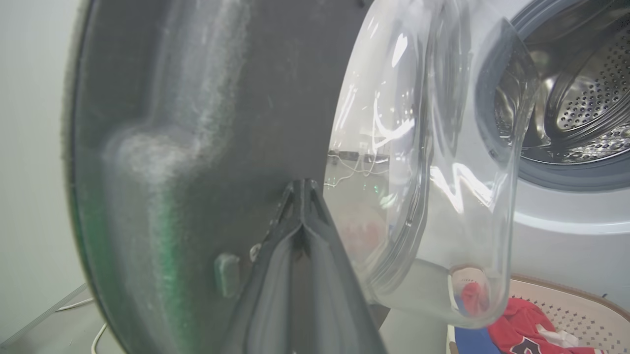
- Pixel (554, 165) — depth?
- 16.4 in
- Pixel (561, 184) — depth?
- 16.3 in
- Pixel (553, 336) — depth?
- 16.8 in
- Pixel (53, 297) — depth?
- 25.0 in
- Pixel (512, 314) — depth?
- 17.6 in
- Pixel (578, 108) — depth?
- 14.7 in
